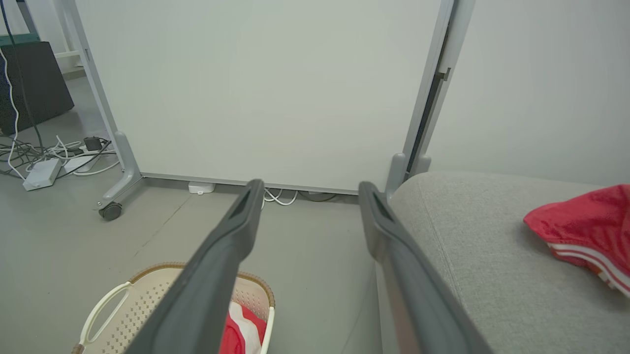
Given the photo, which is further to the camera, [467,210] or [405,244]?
[467,210]

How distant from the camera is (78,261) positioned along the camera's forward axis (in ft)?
2.16

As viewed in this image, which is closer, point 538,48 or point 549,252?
point 549,252

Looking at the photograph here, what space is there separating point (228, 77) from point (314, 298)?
0.66 meters

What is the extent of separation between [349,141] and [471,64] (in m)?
0.38

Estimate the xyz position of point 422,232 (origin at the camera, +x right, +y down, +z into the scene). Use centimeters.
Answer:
(16.9, 8.9, 36.8)

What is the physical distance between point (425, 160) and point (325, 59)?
44.6 centimetres

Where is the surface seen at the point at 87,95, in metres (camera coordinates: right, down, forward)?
(-1.940, -0.683, 1.982)

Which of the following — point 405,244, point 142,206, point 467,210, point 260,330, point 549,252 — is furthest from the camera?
point 142,206

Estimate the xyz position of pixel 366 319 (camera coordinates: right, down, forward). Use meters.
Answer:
(0.130, 0.348, 0.566)

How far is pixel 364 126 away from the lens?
0.74 meters

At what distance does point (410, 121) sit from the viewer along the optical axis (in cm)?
71.6

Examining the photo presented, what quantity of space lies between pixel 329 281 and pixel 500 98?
0.69 m

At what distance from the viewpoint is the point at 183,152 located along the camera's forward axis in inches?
33.33

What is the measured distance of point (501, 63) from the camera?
60.1 centimetres

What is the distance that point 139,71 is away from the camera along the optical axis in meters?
0.71

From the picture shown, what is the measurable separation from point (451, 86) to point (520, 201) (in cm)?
40.5

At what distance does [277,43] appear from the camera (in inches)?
24.96

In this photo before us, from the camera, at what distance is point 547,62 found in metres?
0.58

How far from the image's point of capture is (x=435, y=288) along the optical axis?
6.0cm

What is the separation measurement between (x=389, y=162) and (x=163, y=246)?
0.76 m

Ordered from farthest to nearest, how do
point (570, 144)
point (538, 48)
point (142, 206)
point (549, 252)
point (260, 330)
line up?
point (142, 206) → point (570, 144) → point (538, 48) → point (260, 330) → point (549, 252)

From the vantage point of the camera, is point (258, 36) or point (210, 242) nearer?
point (210, 242)
